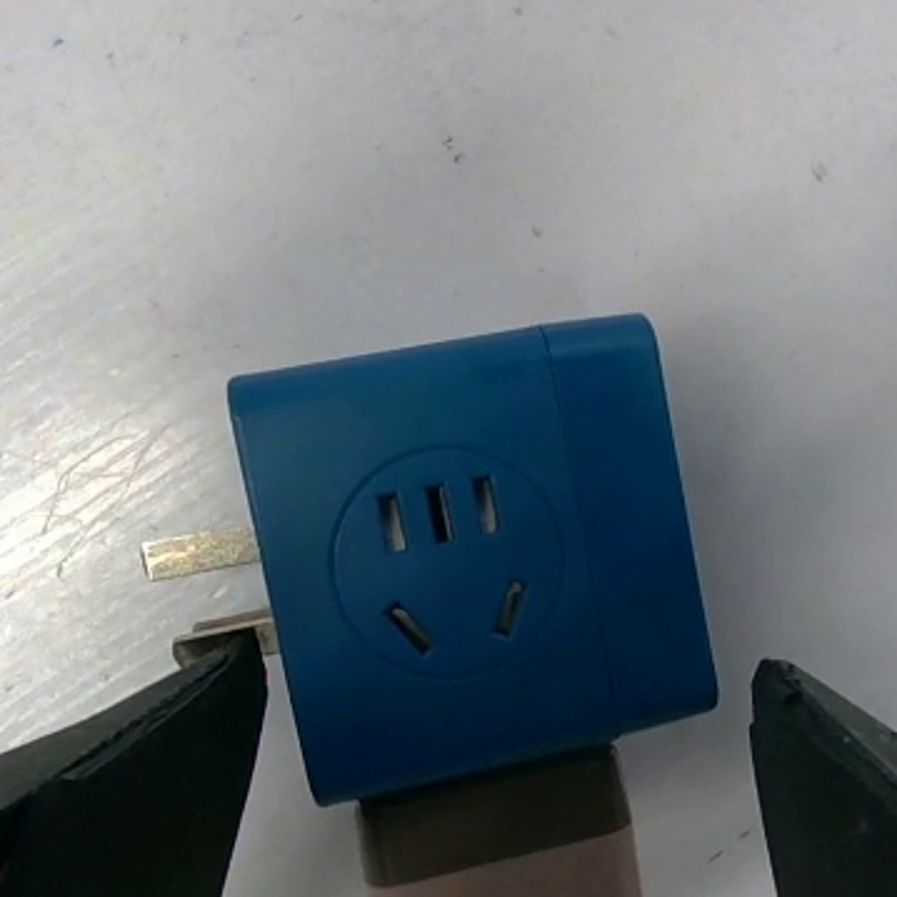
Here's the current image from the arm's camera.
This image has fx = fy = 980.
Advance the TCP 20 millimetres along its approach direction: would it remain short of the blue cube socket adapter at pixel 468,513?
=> no
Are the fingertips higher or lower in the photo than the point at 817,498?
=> lower
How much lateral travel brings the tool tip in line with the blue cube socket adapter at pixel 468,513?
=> 5 millimetres to the left
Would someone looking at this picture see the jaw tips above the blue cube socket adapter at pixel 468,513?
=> no
